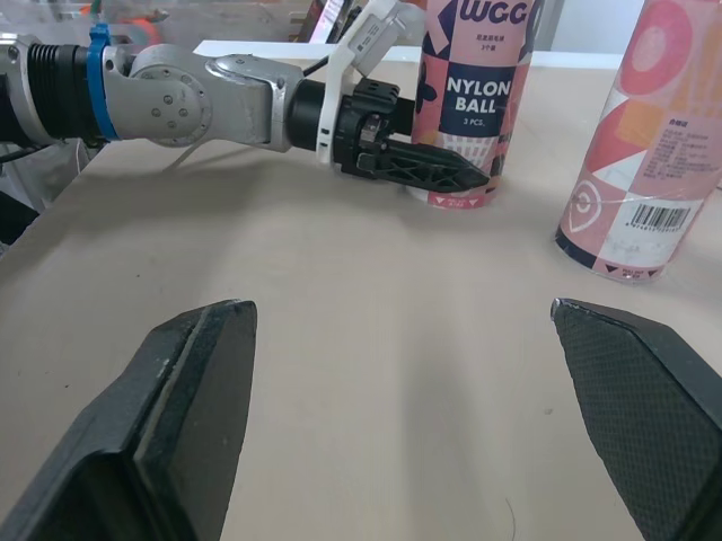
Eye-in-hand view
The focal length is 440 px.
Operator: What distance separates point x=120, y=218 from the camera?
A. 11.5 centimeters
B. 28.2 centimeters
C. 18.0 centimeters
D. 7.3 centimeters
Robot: B.
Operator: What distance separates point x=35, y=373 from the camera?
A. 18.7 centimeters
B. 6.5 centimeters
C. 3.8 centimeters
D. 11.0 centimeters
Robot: A.
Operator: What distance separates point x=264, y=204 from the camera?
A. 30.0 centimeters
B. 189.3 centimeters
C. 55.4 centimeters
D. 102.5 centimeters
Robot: A.
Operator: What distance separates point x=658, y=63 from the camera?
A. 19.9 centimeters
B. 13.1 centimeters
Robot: A.
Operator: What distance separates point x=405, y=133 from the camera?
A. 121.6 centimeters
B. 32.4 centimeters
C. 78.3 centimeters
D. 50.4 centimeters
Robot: B.
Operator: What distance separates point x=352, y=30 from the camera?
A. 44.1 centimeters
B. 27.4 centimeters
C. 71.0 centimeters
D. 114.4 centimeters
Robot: B.
